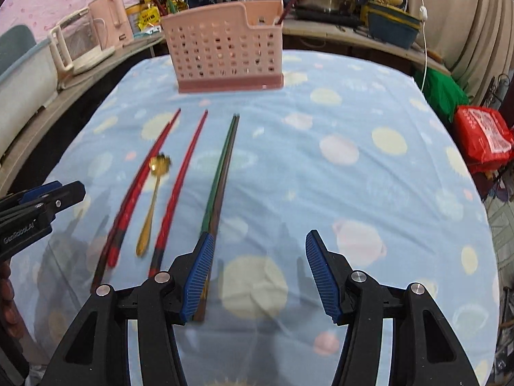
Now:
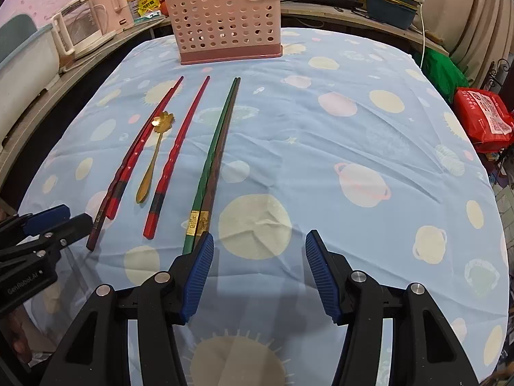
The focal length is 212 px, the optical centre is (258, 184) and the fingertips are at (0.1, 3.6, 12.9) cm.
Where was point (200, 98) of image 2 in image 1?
[197, 138]
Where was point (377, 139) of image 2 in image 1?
[377, 190]
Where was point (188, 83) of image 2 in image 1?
[186, 118]
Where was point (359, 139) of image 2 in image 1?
[359, 191]
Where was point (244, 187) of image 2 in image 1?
[242, 248]
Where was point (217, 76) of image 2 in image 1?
[215, 111]
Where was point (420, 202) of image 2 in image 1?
[415, 256]
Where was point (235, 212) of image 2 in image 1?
[233, 272]
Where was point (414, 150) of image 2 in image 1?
[414, 199]
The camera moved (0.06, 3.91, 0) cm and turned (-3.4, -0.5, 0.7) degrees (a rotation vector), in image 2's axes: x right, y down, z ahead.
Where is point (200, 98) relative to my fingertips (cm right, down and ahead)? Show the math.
In image 1: (197, 138)
Lens distortion: too large to triangulate
Estimated depth ≈ 24.7 cm
Right of the camera ≈ -7.5 cm
Down from the camera ≈ -10.9 cm
From the fingertips = (right, down, depth) − fingertips = (-7.5, -10.9, 24.7) − (0.1, 3.6, 12.9) = (-7.6, -14.5, 11.8) cm
Between the fingers? no
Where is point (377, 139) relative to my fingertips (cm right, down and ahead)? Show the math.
In image 1: (377, 190)
Lens distortion: too large to triangulate
Estimated depth ≈ 18.9 cm
Right of the camera ≈ 12.1 cm
Down from the camera ≈ -4.5 cm
From the fingertips = (right, down, depth) − fingertips = (12.1, -4.5, 18.9) − (0.1, 3.6, 12.9) = (12.0, -8.1, 6.0) cm
Between the fingers? no
